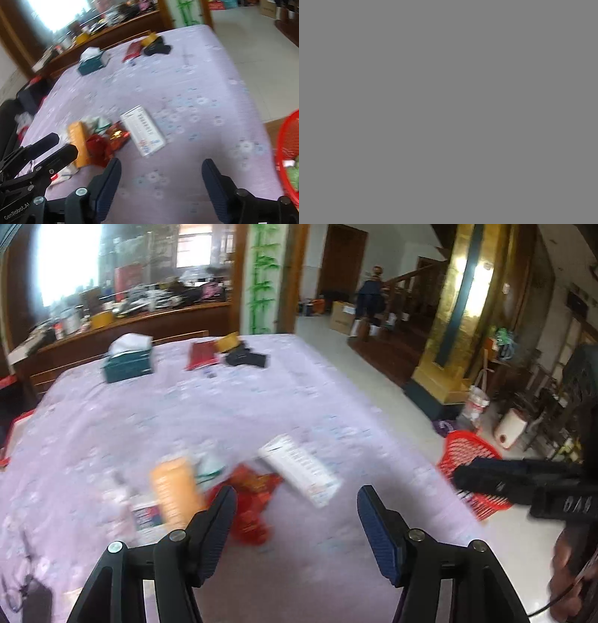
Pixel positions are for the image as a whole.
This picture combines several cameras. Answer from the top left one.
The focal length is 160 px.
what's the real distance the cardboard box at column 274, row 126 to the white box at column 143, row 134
About 37.8 centimetres.
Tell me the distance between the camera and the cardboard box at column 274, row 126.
About 37.9 centimetres.
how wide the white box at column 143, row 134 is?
About 5.7 centimetres.
